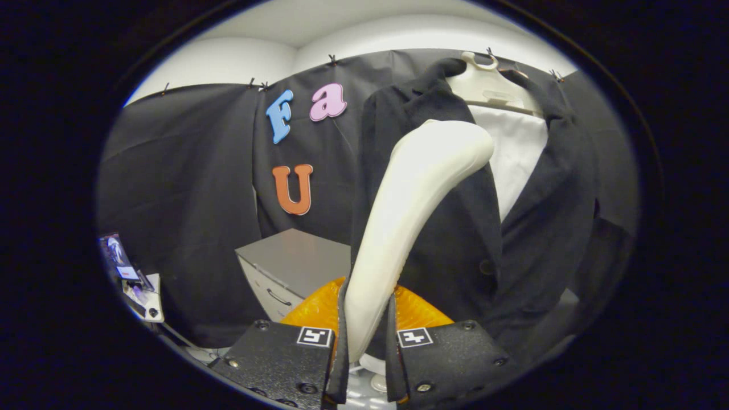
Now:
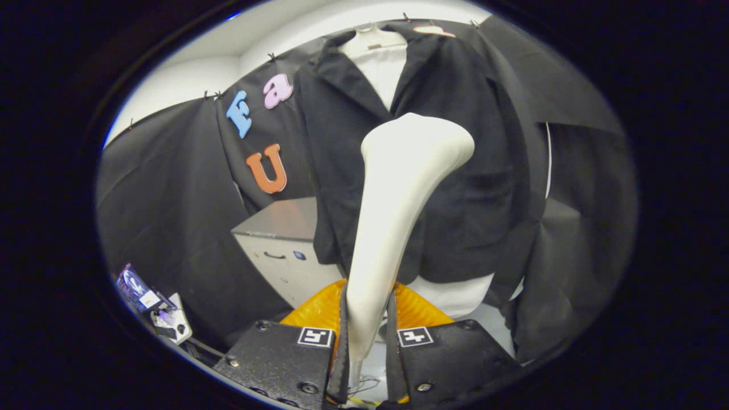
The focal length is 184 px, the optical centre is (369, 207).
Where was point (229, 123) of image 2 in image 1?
[266, 123]
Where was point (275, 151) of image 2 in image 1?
[306, 171]
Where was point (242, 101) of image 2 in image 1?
[287, 103]
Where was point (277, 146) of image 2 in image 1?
[310, 167]
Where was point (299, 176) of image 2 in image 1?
[326, 207]
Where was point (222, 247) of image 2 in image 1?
[222, 248]
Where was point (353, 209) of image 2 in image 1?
hidden
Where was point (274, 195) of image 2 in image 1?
[293, 217]
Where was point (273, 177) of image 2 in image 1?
[296, 199]
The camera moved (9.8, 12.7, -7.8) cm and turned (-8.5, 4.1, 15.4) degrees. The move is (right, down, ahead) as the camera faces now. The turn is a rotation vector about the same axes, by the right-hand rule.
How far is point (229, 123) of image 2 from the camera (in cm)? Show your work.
In image 1: (266, 123)
Lens distortion: too large to triangulate
Depth ≈ 81.0 cm
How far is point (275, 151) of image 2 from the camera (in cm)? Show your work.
In image 1: (306, 171)
Lens distortion: too large to triangulate
Depth ≈ 86.9 cm
